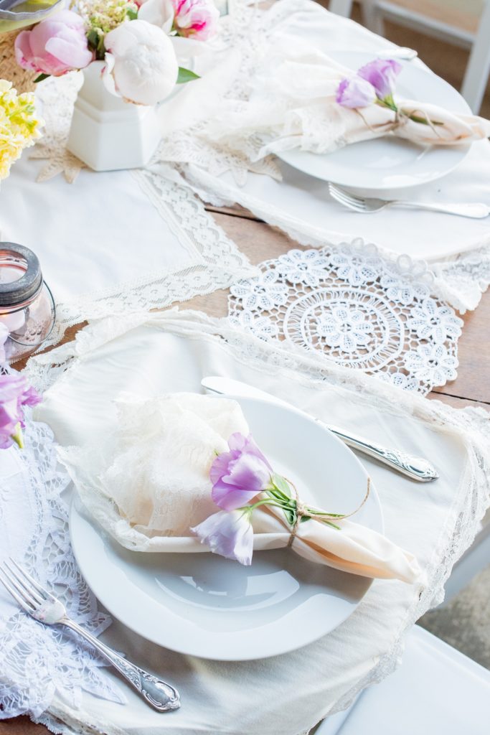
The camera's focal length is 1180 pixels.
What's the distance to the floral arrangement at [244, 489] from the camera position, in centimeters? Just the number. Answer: 96.1
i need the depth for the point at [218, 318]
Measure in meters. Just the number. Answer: 1.245
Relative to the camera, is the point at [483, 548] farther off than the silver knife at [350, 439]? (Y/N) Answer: Y
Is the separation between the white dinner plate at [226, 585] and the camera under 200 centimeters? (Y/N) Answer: Y
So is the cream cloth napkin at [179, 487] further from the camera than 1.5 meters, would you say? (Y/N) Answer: N
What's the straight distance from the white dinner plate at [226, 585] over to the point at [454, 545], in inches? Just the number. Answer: 9.0
